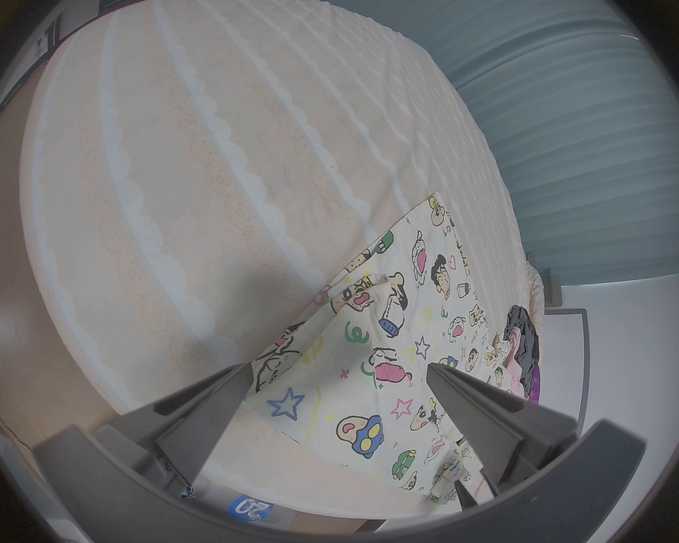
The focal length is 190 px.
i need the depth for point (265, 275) The estimated depth of point (265, 275) from the camera is 4.8 inches.
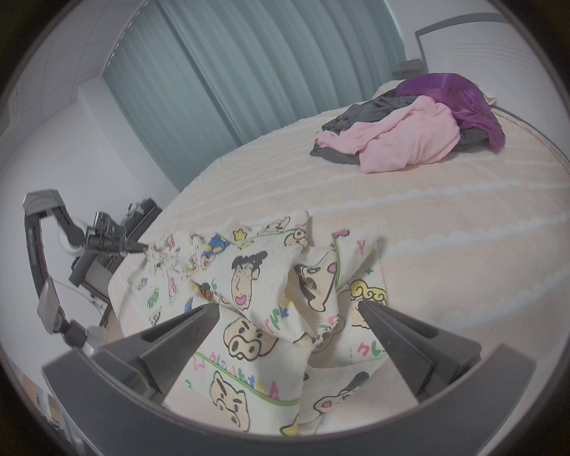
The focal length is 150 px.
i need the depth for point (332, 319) The estimated depth of point (332, 319) from the camera is 4.0 inches.
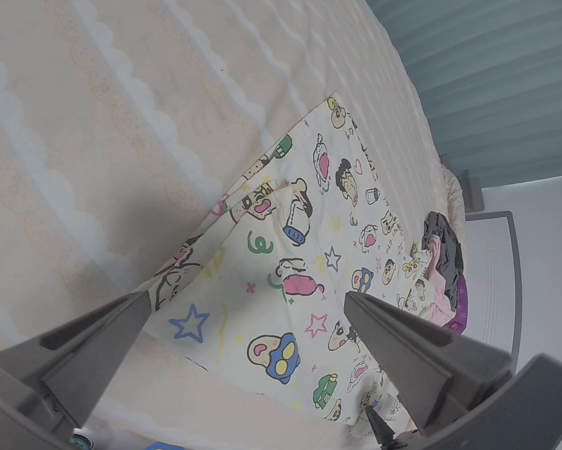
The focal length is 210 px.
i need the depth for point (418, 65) The estimated depth of point (418, 65) from the camera is 39.0 inches.
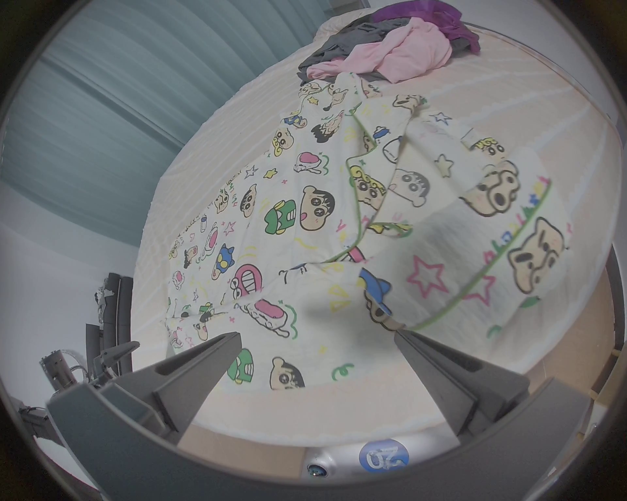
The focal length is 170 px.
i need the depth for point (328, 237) The estimated depth of point (328, 237) from the camera is 6.5 inches.
